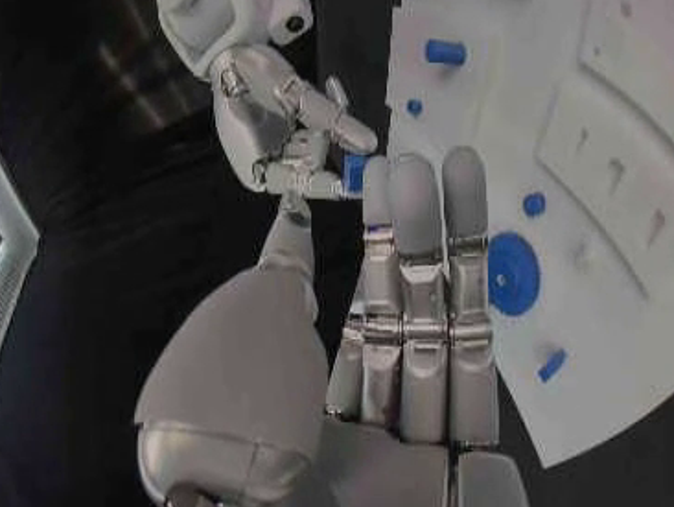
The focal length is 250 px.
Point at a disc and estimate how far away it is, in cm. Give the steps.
Position in the image: (516, 277)
Endpoints: (514, 233), (514, 316)
Apparent size = 316 - 233 = 83 px
Physical size ≈ 5.7 cm
Distance = focal length × physical size / apparent size = 250 × 5.7 / 83 = 17.2 cm
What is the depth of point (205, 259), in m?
0.984
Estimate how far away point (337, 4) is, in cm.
36.8
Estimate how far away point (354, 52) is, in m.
0.374
